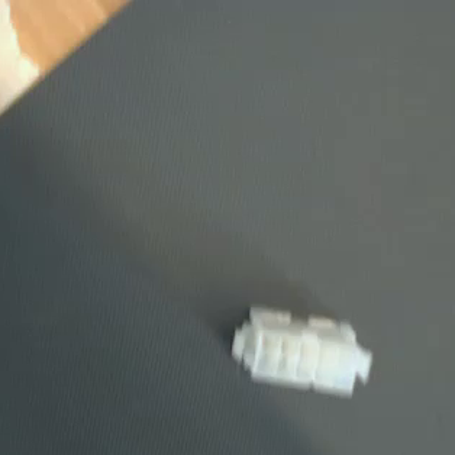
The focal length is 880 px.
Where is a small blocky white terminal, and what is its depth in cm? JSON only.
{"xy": [316, 354], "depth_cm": 19.3}
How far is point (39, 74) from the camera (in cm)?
20.2
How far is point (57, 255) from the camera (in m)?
0.210
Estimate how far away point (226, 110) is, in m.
0.202
